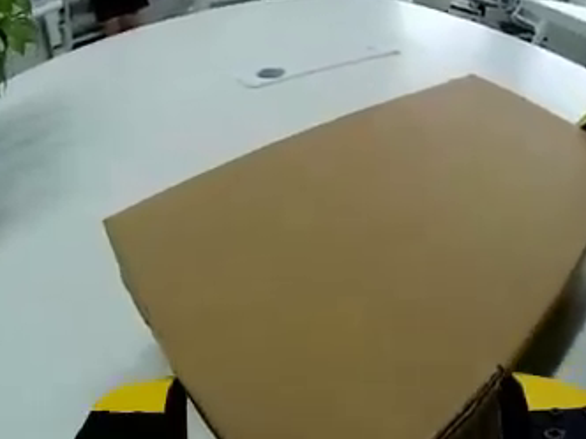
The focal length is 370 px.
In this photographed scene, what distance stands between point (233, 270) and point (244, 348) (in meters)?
0.031

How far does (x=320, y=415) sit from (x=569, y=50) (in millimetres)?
2992

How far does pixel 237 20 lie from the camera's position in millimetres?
799

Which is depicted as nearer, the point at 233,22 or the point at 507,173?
the point at 507,173

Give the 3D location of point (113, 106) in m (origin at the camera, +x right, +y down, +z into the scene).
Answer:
(-0.261, -0.158, 0.475)

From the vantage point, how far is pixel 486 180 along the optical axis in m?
0.163

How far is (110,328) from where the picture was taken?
8.78 inches

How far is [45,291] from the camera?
0.803ft

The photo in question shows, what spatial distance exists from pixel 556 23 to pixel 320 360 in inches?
98.08

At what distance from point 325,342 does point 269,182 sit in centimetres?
8.1

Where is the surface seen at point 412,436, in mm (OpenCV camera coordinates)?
(30, 59, 85)

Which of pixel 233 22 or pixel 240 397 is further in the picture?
pixel 233 22

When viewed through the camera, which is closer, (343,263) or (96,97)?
(343,263)

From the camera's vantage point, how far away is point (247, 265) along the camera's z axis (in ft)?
0.436

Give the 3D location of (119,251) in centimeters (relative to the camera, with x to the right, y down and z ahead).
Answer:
(-7.4, 1.3, 14.5)

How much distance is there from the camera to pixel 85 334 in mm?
220

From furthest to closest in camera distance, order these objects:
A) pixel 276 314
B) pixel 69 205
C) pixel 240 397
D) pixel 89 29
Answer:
pixel 89 29
pixel 69 205
pixel 276 314
pixel 240 397

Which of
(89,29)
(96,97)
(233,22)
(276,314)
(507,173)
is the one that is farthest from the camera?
(89,29)

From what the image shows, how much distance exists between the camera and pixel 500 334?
10.6 cm

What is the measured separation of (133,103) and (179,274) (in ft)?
1.411

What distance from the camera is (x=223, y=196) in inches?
6.35

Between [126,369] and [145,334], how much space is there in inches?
1.09

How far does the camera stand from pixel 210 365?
10.5 centimetres
